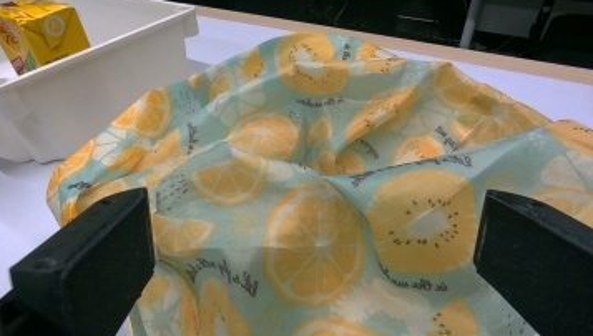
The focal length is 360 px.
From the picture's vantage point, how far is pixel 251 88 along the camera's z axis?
0.790ft

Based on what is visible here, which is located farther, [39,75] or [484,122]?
[39,75]

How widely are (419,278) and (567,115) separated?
0.265 m

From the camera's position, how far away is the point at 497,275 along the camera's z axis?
86 millimetres

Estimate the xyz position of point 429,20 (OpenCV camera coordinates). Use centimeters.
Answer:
(71.9, -79.6, 200.9)

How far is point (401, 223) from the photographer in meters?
0.147

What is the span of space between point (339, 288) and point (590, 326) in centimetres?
9.7

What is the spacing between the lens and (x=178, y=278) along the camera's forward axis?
0.172 meters

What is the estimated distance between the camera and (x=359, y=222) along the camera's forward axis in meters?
0.155

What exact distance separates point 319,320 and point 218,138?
135 millimetres

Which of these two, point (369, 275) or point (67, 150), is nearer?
point (369, 275)

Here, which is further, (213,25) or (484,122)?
(213,25)

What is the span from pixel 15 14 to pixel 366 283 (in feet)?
1.117

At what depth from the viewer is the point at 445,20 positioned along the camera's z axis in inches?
75.12

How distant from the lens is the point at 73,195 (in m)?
0.182

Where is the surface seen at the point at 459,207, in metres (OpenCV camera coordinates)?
(0.065, 0.016, 0.146)

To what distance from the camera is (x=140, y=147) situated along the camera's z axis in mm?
224

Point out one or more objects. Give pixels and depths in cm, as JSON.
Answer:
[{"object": "cloth", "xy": [328, 147], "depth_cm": 23.2}]
